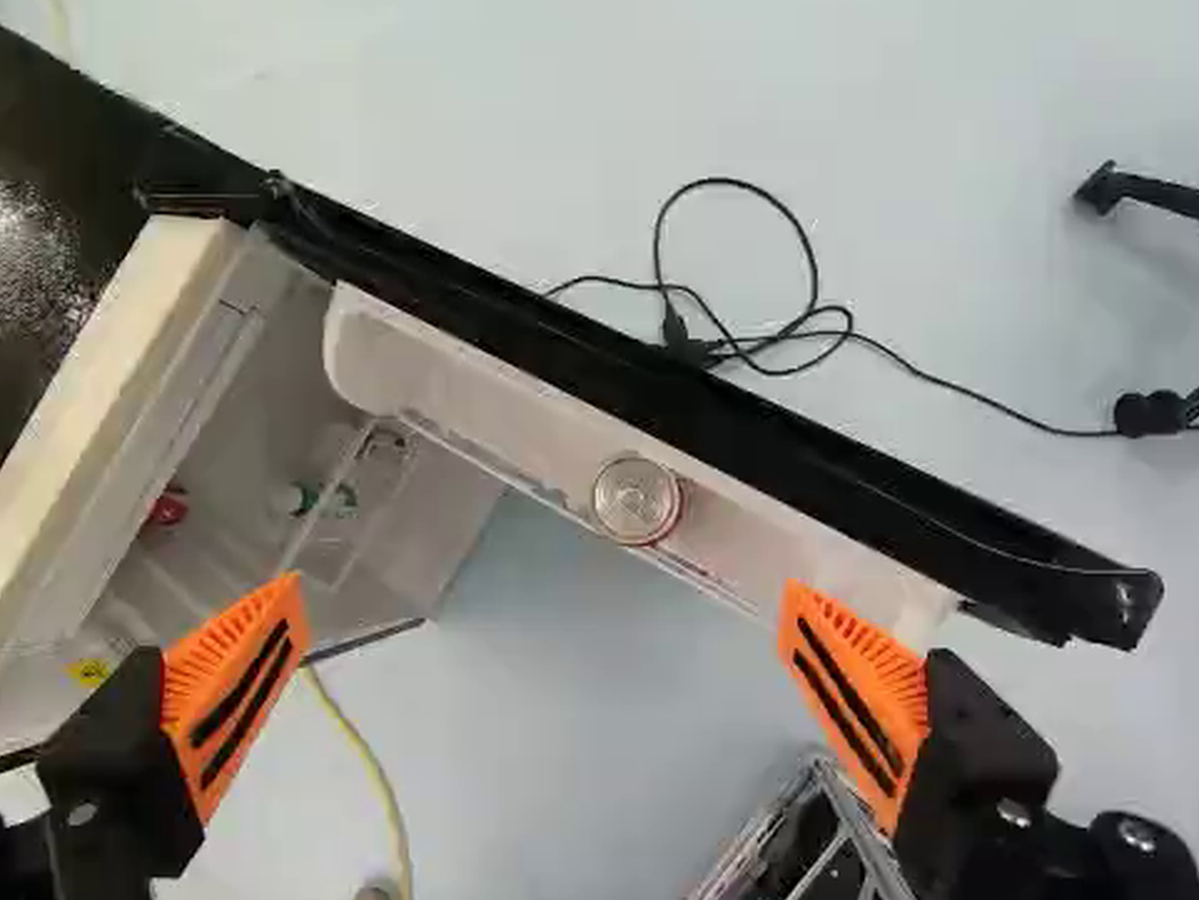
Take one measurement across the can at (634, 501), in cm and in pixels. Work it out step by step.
Physical span ≈ 5.2 cm
Edge pixels: (592, 501), (681, 501)
Span in pixels = 681 - 592 = 89 px
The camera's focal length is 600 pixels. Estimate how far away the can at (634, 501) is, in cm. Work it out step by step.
Depth = focal length * physical span / span in pixels = 600 * 5.2 / 89 = 35.1 cm
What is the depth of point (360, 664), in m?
1.144
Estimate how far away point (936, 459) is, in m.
0.967
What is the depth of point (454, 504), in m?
1.017
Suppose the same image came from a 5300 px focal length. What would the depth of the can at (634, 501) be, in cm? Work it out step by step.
Depth = focal length * physical span / span in pixels = 5300 * 5.2 / 89 = 309.7 cm
